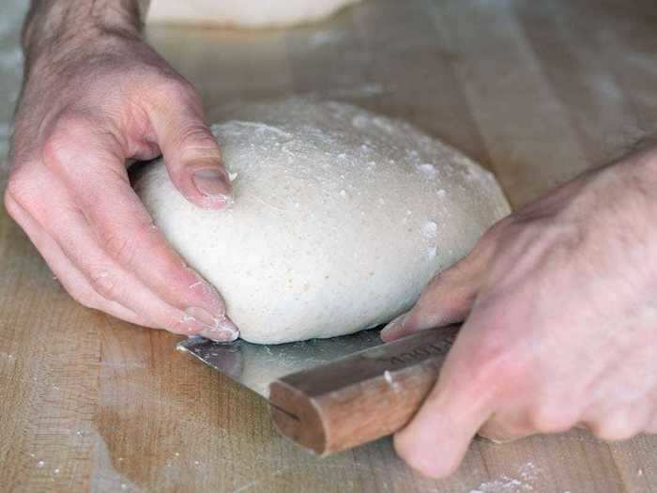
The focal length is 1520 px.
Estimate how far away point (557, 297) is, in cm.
68.0
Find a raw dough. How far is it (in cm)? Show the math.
Location: (325, 217)
Edge pixels: (164, 234), (505, 200)
Span in pixels = √((505 - 164)² + (234 - 200)²) = 343 px
Actual span ≈ 18.5 cm
Depth = focal length · actual span / span in pixels = 1520 · 18.5 / 343 = 82.0 cm
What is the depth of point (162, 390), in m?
0.79
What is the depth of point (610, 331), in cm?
68.5
